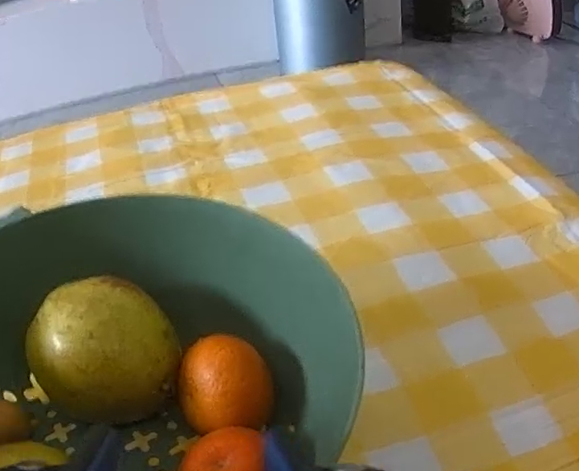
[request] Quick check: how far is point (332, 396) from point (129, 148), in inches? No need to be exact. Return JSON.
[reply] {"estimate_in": 14}
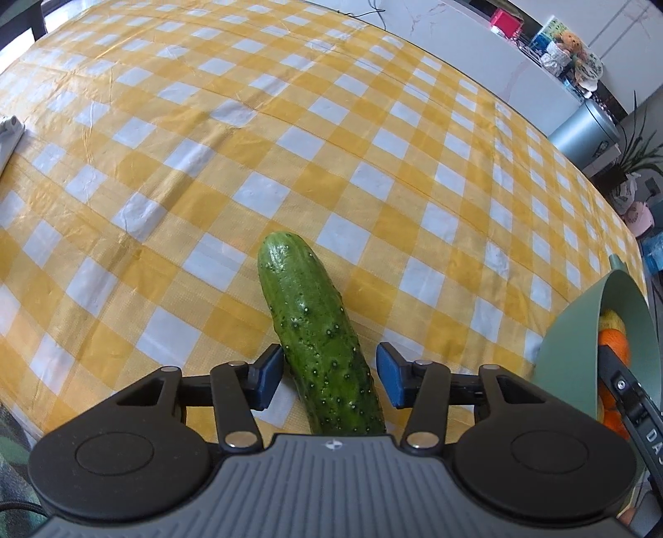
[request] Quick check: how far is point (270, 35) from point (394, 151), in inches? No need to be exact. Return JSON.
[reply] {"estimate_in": 9}
